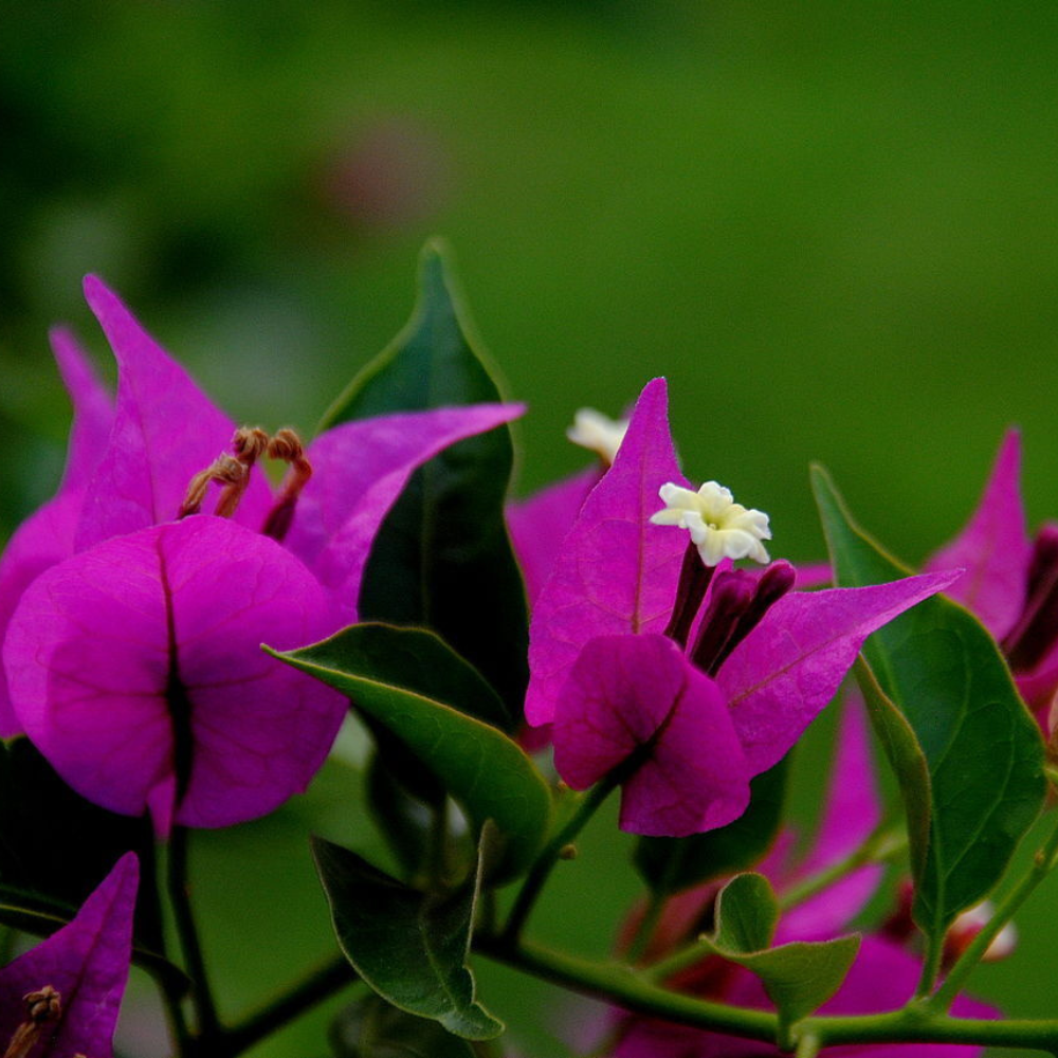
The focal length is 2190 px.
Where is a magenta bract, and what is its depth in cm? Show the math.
Position in the image: (547, 525)
Edges: (526, 594), (588, 467)
Span in the image = sqrt((588 - 526)^2 + (594 - 467)^2) = 141 px
Actual span: about 1.4 cm
Distance = focal length * actual span / span in the image = 2190 * 1.4 / 141 = 21.7 cm
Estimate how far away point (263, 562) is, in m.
0.176
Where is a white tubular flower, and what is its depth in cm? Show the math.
Position in the image: (715, 523)
Edges: (658, 494), (770, 560)
Span in the image = sqrt((770 - 658)^2 + (560 - 494)^2) = 130 px
Actual span: about 1.0 cm
Distance = focal length * actual span / span in the image = 2190 * 1.0 / 130 = 16.8 cm
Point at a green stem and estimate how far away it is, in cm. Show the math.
Position in the image: (189, 936)
Edges: (172, 828), (208, 1038)
Span in the image = sqrt((208 - 172)^2 + (1038 - 828)^2) = 213 px
Actual span: about 1.8 cm
Distance = focal length * actual span / span in the image = 2190 * 1.8 / 213 = 18.5 cm
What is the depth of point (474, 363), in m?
0.202
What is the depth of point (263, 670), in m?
0.179
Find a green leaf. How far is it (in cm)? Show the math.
Position in the image: (448, 496)
Edges: (426, 247), (507, 729)
Span in the image = sqrt((507 - 426)^2 + (729 - 247)^2) = 489 px
Actual span: about 4.4 cm
Distance = focal length * actual span / span in the image = 2190 * 4.4 / 489 = 19.7 cm
